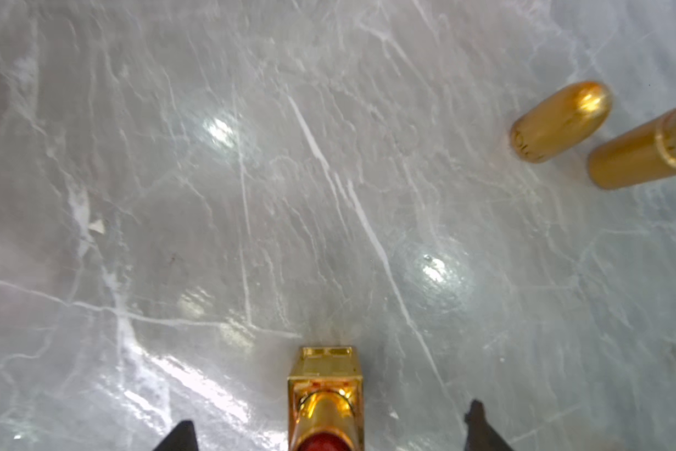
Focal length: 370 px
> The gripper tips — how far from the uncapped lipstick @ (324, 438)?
1 cm
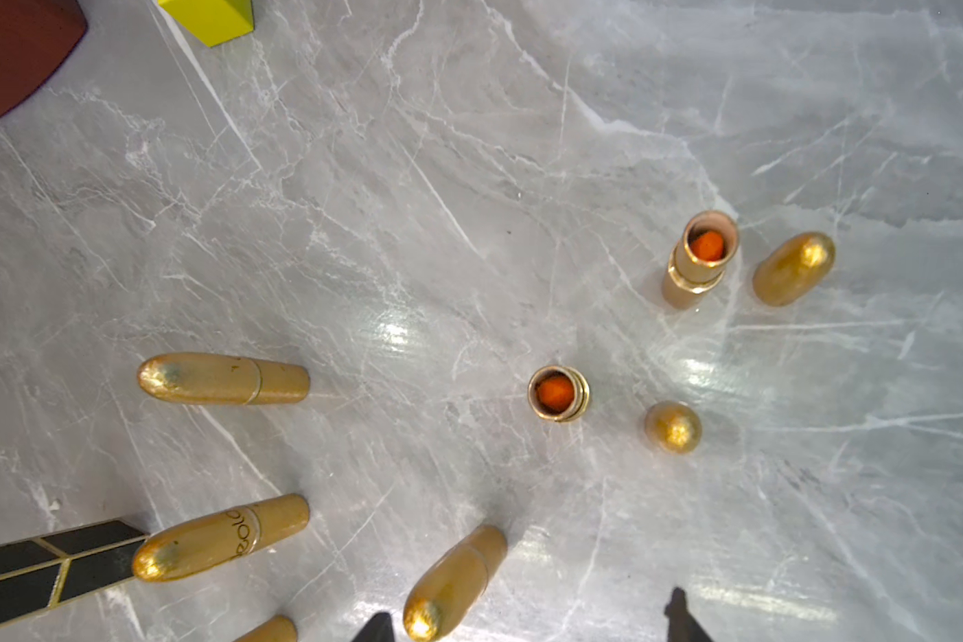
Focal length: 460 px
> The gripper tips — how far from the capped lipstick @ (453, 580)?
6 cm
